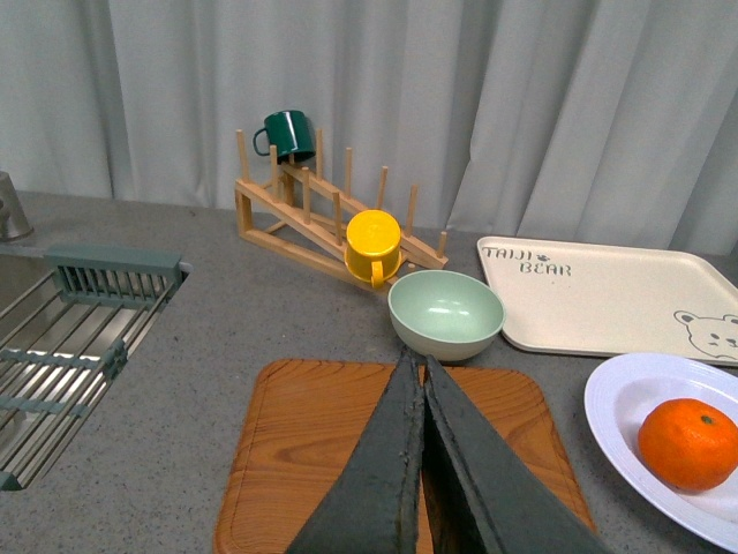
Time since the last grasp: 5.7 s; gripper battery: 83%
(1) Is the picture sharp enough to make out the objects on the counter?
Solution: Yes, it's fairly sharp
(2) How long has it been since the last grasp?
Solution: 5.7 s
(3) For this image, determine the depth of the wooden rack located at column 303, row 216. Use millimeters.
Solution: approx. 668 mm
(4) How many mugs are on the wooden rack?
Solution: Two mugs
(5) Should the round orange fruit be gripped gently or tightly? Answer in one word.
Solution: Gently
